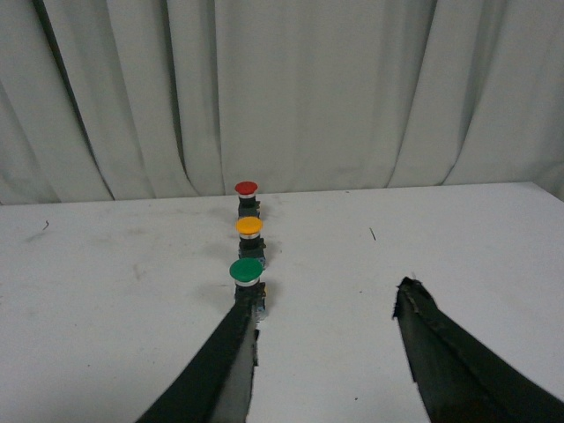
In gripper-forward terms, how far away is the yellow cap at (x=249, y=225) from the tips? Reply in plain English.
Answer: Approx. 33.2cm.
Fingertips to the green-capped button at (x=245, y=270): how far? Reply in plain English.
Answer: Roughly 30.1cm.
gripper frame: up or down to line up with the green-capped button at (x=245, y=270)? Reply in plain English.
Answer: Shift down.
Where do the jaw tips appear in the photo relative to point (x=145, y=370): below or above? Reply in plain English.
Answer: The jaw tips appear above point (x=145, y=370) in the photo.
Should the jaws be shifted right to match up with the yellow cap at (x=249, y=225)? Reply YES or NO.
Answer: NO
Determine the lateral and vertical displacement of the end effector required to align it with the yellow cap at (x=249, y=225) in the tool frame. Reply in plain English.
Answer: Move 5.4cm to the left and 18.1cm down.
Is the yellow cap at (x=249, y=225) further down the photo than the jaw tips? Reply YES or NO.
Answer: NO.
